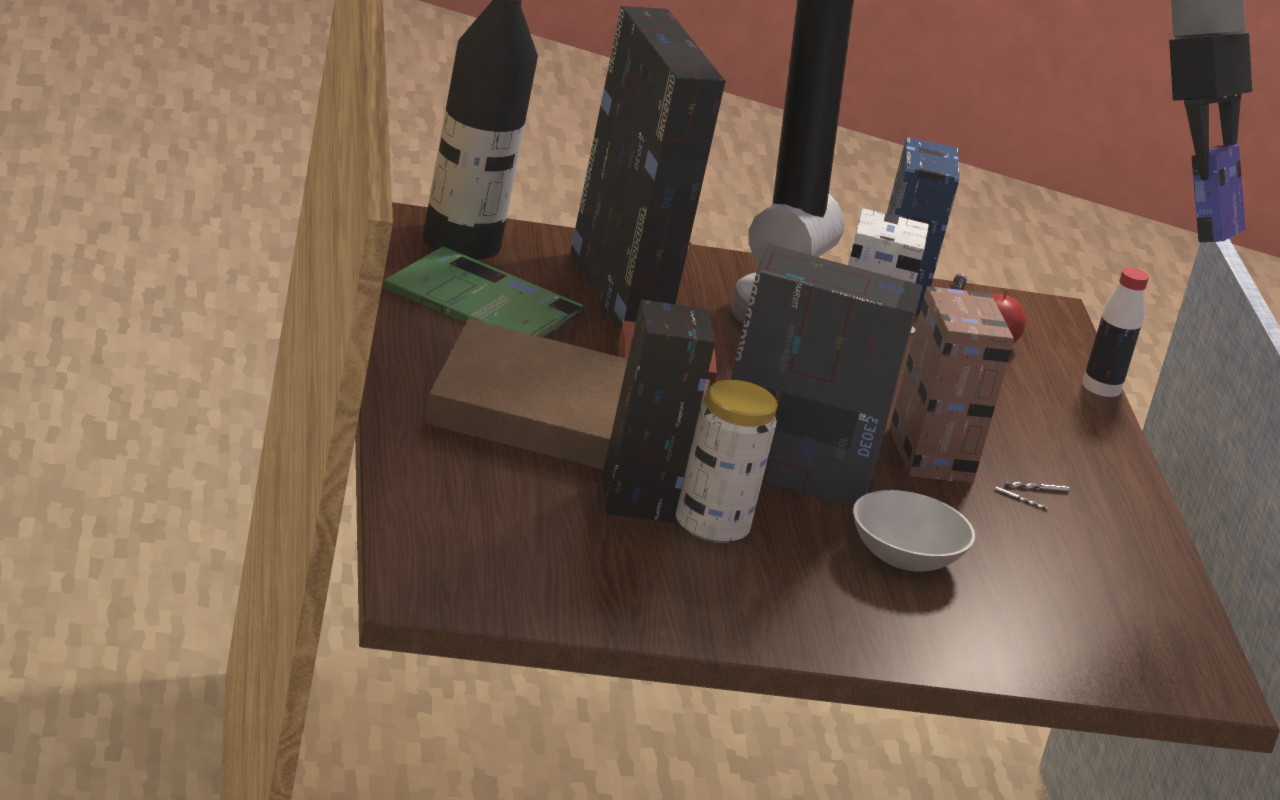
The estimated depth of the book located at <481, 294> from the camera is 3.41 m.
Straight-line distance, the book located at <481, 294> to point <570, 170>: 2.04 m.
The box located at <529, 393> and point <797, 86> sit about 0.47 m from each other.
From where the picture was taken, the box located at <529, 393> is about 3.18 m away.
